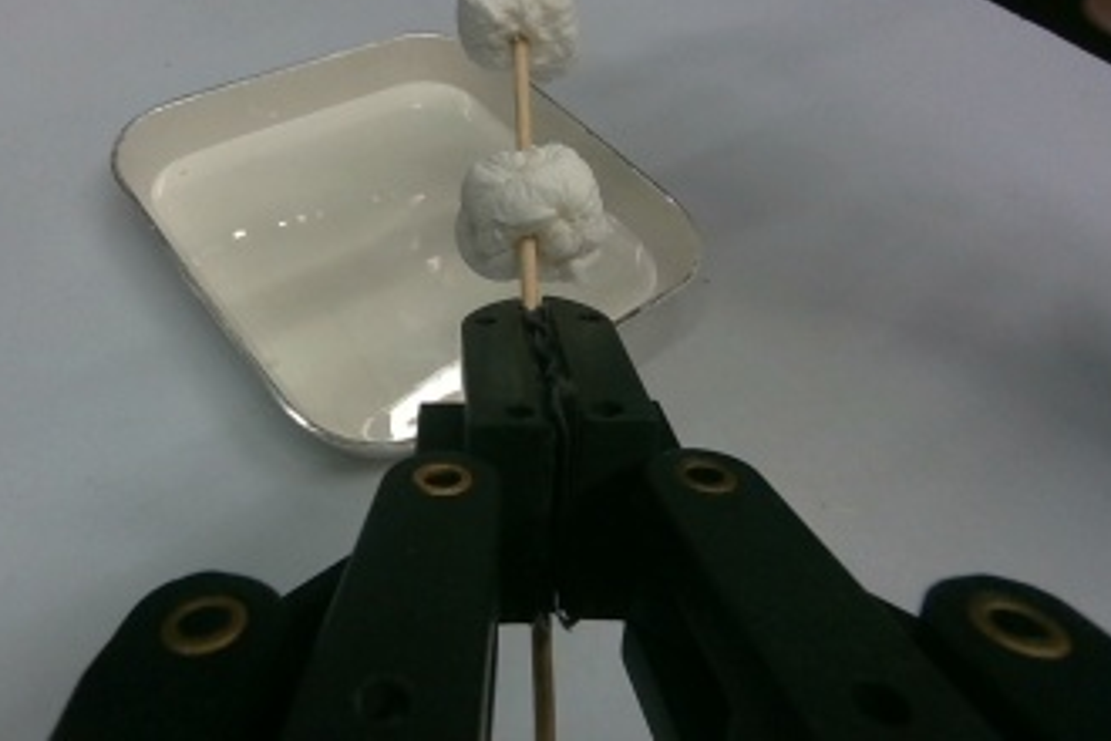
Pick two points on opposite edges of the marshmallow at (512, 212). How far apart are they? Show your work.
Real size ≈ 2.4 cm
Edge pixels: (462, 212), (600, 212)
Apparent size = 600 − 462 = 138 px
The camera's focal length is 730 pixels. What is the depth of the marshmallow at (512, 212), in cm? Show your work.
Distance from the camera = focal length × real size ÷ apparent size = 730 × 2.4 ÷ 138 = 12.7 cm
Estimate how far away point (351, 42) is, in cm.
31.0
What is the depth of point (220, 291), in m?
0.22
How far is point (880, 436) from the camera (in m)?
0.23
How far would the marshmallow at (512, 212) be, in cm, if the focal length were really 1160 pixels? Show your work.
Distance from the camera = focal length × real size ÷ apparent size = 1160 × 2.4 ÷ 138 = 20.2 cm
